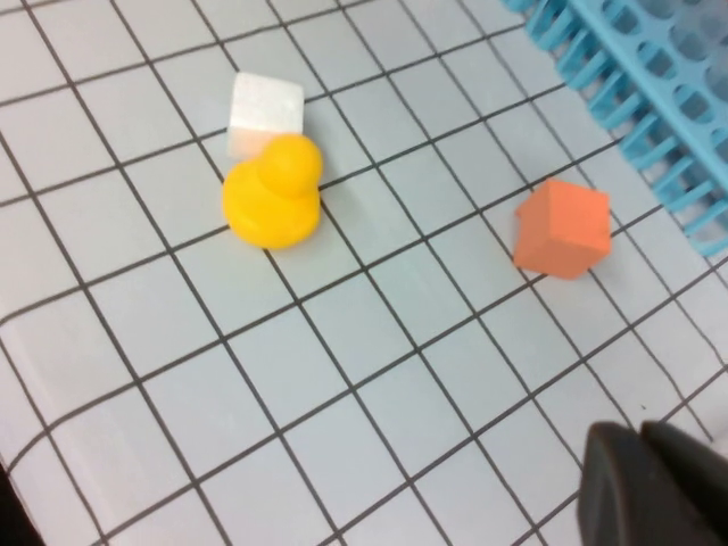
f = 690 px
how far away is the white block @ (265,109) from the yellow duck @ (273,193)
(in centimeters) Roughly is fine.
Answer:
Straight line: 4 cm.
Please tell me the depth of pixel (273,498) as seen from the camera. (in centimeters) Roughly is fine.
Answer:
Pixel (273,498) sits about 29 cm away.
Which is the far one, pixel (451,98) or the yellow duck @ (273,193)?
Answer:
I think pixel (451,98).
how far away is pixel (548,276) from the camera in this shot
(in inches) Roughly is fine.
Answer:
The depth is 14 in.
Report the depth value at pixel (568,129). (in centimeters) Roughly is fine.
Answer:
The depth is 42 cm.
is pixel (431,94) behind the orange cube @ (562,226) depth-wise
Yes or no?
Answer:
yes
